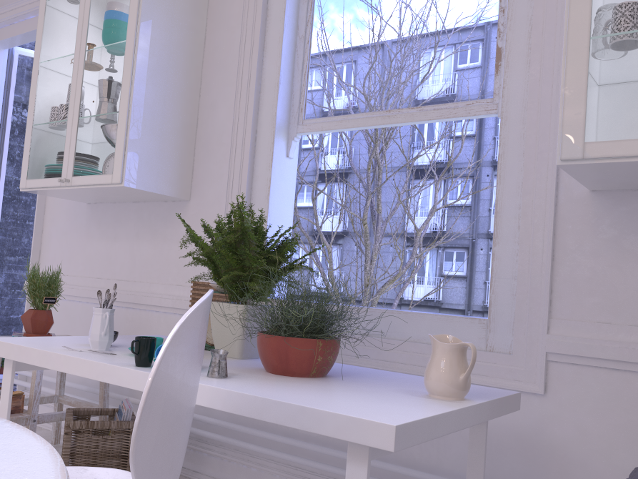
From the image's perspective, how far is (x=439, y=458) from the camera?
2169 millimetres

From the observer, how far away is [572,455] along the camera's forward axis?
6.32 feet

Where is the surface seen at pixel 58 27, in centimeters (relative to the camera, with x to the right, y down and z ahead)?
(-128, -104, 313)

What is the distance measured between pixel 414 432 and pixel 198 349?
47 centimetres

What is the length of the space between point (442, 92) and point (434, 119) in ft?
0.36

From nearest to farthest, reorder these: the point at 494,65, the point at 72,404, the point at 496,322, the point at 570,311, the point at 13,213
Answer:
the point at 570,311, the point at 496,322, the point at 494,65, the point at 72,404, the point at 13,213

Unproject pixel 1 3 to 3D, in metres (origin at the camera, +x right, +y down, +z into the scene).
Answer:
(-2.15, -1.59, 4.31)

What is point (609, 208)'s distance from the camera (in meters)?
1.95

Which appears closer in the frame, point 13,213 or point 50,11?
point 50,11

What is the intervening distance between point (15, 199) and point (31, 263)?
3.72 ft

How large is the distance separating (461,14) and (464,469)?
66.4 inches

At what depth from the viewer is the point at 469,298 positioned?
223 inches

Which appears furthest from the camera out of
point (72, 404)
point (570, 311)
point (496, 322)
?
point (72, 404)

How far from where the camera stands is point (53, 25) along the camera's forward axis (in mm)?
3157

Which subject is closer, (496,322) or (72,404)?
(496,322)

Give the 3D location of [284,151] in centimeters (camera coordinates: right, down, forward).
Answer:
(-16, -40, 287)

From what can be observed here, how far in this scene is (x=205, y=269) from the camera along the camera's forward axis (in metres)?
2.92

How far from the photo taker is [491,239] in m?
5.61

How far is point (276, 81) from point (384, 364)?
1347mm

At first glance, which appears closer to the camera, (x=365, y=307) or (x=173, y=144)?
(x=365, y=307)

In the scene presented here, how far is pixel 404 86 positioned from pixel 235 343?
1278mm

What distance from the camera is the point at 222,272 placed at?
6.74 feet

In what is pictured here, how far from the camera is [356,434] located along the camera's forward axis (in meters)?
1.21
